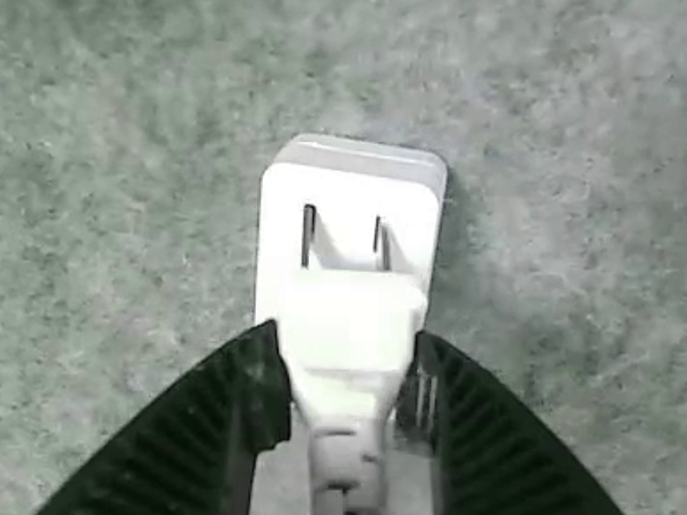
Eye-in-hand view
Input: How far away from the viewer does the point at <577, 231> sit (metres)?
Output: around 0.152 m
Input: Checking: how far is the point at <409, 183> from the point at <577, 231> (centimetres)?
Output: around 3.6 cm
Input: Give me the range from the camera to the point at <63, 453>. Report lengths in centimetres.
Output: around 19.2 cm
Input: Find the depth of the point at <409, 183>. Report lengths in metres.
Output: around 0.141 m
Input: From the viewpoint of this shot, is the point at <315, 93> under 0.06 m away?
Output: no
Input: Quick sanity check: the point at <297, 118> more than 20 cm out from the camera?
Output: no
